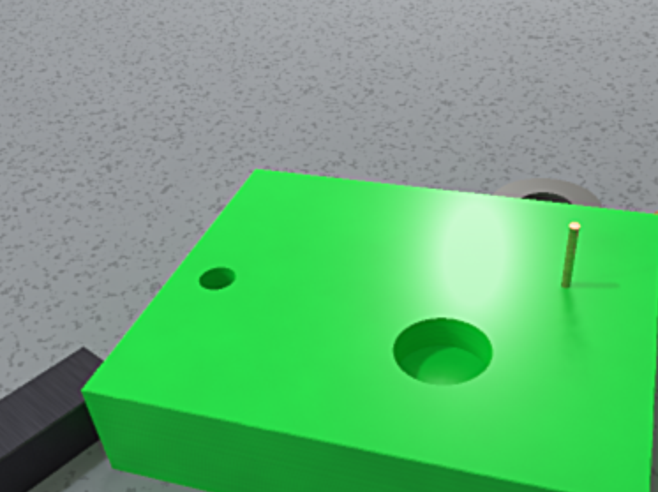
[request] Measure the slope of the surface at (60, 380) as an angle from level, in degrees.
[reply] 0
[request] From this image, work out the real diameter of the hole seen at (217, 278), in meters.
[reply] 0.018
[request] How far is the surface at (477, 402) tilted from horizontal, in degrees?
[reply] 0
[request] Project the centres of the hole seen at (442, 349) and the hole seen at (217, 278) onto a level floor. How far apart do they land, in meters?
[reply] 0.116
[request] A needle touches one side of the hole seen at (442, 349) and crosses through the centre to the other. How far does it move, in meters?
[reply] 0.041
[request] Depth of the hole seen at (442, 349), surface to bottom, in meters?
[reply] 0.017
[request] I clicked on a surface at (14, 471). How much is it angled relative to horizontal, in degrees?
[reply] 90
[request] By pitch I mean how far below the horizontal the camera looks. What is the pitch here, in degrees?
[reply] 35
